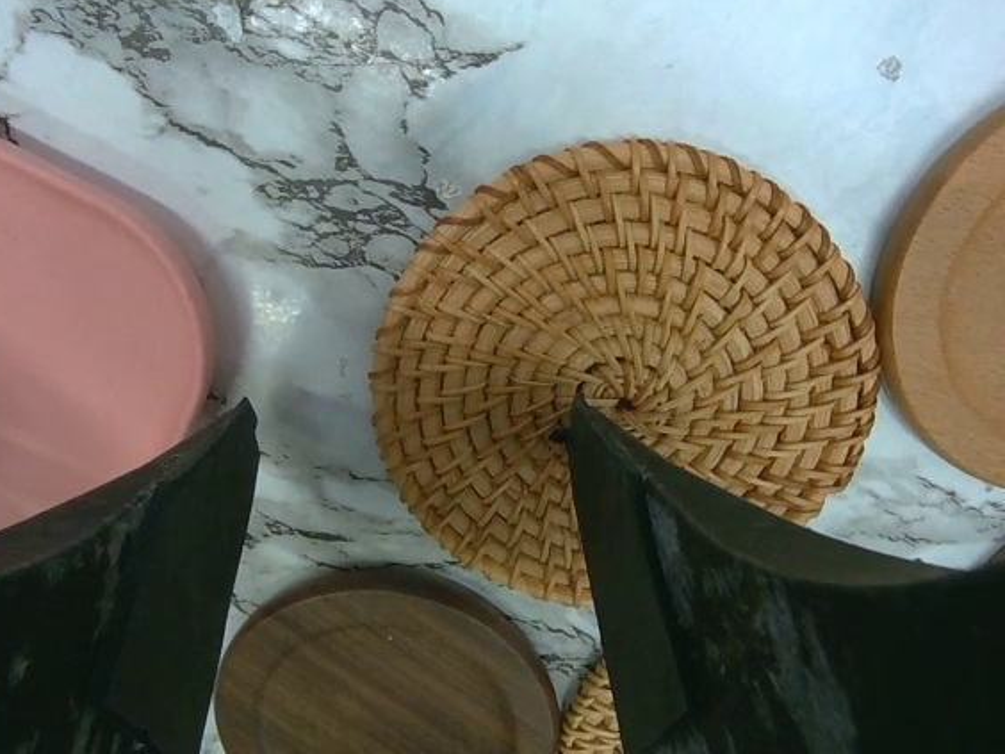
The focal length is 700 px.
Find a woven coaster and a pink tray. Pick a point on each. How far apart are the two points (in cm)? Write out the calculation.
Woven coaster: pixel (651, 277), depth ≈ 14.3 cm
Pink tray: pixel (36, 321), depth ≈ 15.8 cm
Gap in the image plane ≈ 13.5 cm
Depth gap = 15.8 − 14.3 = 1.5 cm
Straight-line distance = √(gap in the image plane² + depth gap²) = √(13.5² + 1.5²) = 13.6 cm
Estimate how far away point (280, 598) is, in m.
0.176
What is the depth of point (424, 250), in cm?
14.6
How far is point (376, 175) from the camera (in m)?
0.146
